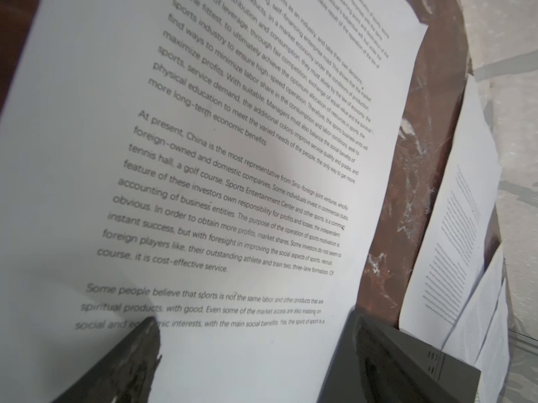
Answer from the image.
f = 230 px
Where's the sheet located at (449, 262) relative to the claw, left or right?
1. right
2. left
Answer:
1. right
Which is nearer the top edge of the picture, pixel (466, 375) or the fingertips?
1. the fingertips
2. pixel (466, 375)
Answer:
1. the fingertips
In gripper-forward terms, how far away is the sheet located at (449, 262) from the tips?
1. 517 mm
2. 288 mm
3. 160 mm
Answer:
3. 160 mm
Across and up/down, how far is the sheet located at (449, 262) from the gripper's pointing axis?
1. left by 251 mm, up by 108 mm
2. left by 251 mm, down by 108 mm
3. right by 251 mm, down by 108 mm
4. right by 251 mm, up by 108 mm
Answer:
3. right by 251 mm, down by 108 mm
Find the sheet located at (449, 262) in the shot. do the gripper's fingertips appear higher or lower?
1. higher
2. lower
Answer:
2. lower
